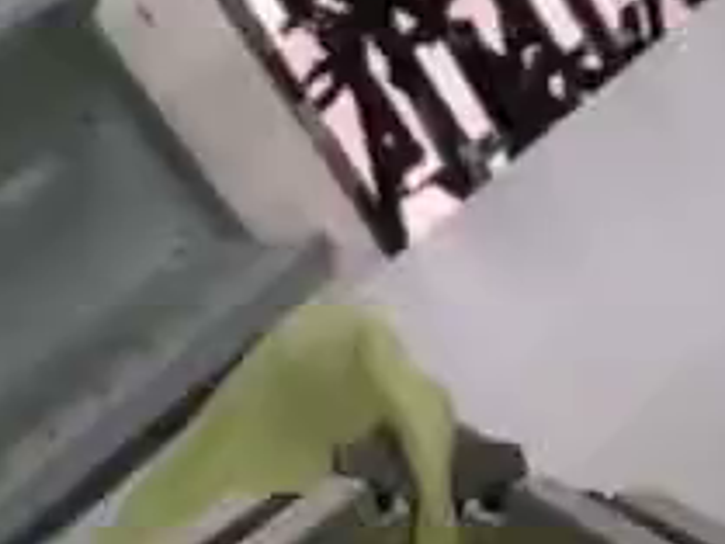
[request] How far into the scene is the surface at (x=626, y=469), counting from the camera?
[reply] Somewhere near 0.335 meters.
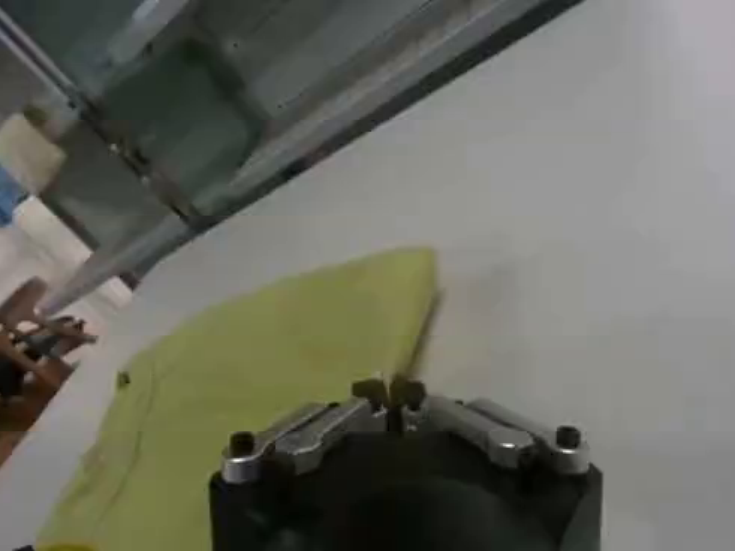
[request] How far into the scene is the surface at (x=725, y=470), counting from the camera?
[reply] Somewhere near 0.134 meters.
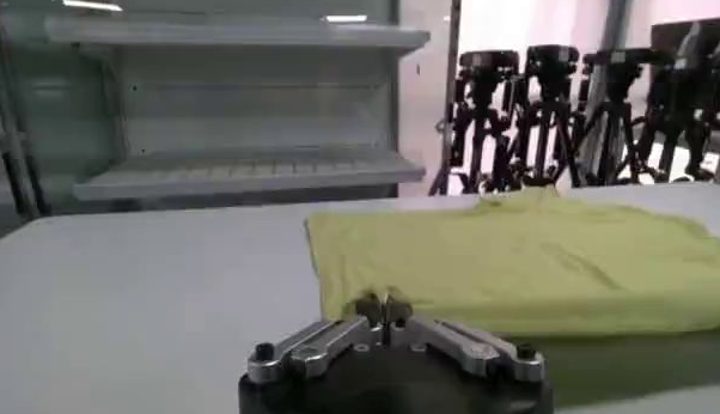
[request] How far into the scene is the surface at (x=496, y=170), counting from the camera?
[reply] Somewhere near 1.205 meters.
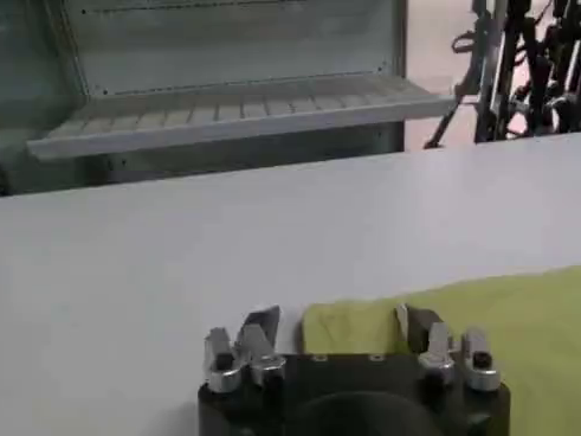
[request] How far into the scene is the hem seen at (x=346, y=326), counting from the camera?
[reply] Somewhere near 0.212 meters.
